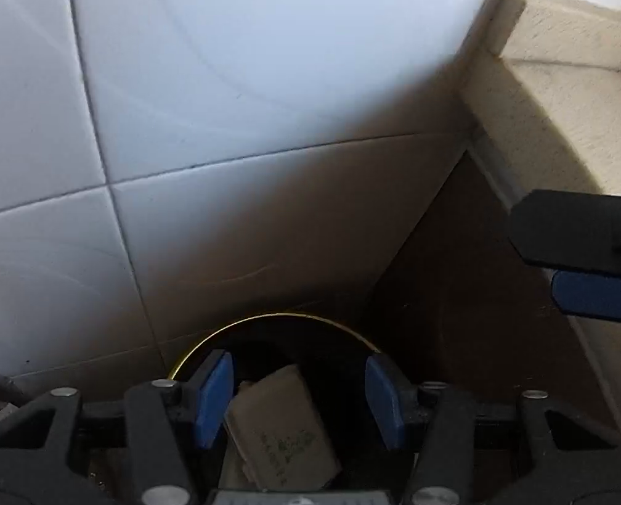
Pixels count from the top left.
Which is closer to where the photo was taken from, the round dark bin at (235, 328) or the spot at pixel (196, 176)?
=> In the comparison between the round dark bin at (235, 328) and the spot at pixel (196, 176), the closer to the camera is the spot at pixel (196, 176).
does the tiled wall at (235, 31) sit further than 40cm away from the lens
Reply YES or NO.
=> NO
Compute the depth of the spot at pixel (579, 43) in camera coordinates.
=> The estimated depth of the spot at pixel (579, 43) from the camera is 22.5cm.
